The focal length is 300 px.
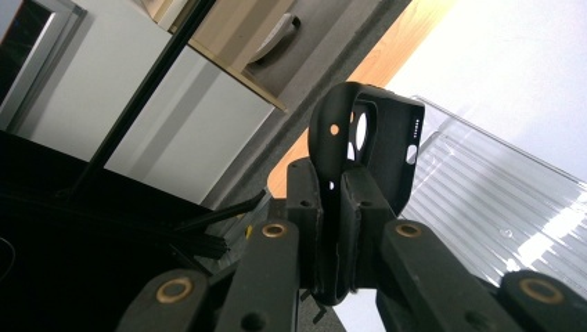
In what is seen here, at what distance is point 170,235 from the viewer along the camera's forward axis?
1.28 meters

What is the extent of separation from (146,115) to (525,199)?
1341 mm

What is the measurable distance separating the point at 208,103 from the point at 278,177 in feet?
3.20

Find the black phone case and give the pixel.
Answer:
[360, 148]

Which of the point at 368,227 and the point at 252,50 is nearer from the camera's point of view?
the point at 368,227

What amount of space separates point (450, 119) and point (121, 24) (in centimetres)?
116.7

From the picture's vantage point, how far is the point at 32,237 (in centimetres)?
96.1

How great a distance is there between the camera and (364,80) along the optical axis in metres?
0.48

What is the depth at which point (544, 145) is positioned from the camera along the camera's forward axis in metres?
0.28

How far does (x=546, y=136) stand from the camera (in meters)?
0.28

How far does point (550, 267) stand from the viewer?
0.788 ft

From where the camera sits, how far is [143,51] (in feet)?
3.74

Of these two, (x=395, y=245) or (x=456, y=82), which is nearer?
(x=395, y=245)

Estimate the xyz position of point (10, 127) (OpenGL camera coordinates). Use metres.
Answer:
(-1.029, 0.136, -1.080)

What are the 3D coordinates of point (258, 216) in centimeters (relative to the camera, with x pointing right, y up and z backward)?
(-17.3, -24.3, -143.7)

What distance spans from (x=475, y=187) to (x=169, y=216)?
127.5 cm

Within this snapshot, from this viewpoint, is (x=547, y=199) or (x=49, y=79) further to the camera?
(x=49, y=79)

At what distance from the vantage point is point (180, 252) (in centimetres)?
129.4
